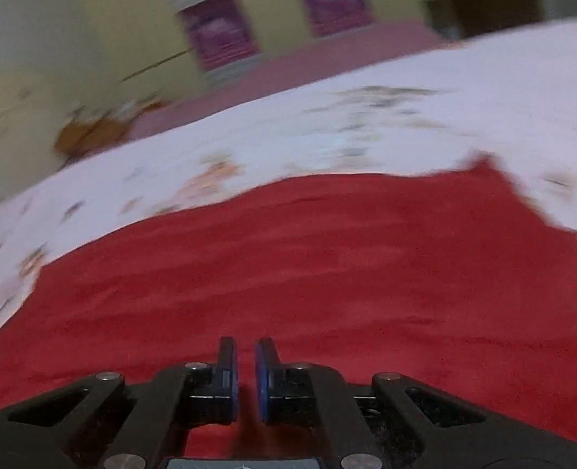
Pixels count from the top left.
<question>If I drew a straight line from the spot at pixel (327,10) to the spot at pixel (558,171), how long would it be? Answer in centimeters. Leave out the unit.</question>
<answer>234.5</answer>
<question>If I drew a straight line from the spot at pixel (181,43) to the spot at pixel (435,162), how long would it be? Answer in centimeters. Leave out the unit.</question>
<answer>245.7</answer>
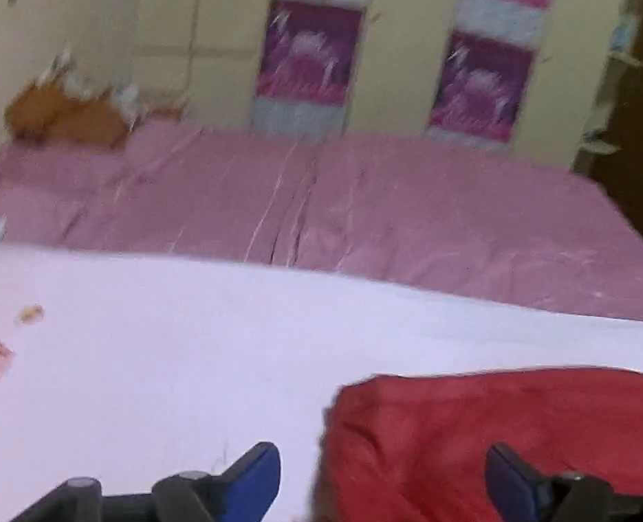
<question>If I drew a straight line from the spot at pixel (213,150) to the spot at pixel (593,89), how long would it be? Answer in centimeters. Leave out the unit.</question>
<answer>174.0</answer>
<question>If I drew a straight line from the spot at pixel (161,7) to the spot at pixel (309,251), how long would it be? Answer in centimeters. Leave out the unit.</question>
<answer>170.8</answer>
